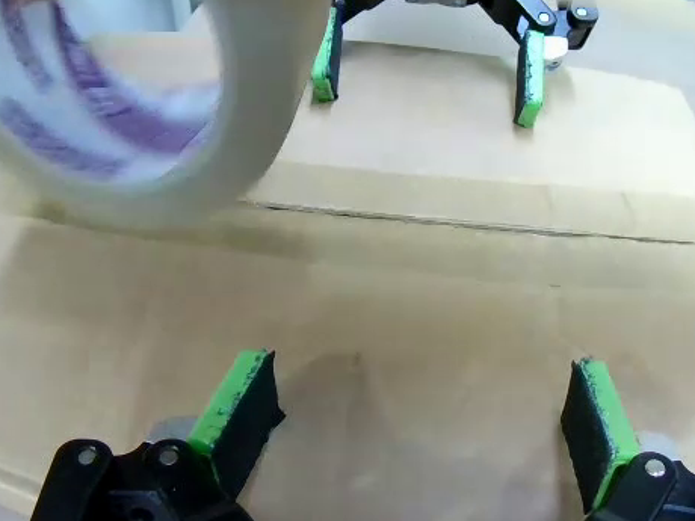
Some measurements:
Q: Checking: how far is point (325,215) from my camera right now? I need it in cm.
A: Around 19.3 cm
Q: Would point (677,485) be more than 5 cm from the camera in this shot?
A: Yep
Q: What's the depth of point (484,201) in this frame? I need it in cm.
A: Around 19.7 cm
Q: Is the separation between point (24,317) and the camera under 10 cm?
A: Nope
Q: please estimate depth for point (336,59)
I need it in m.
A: Around 0.237 m
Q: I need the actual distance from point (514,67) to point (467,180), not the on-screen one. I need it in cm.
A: Around 9.4 cm
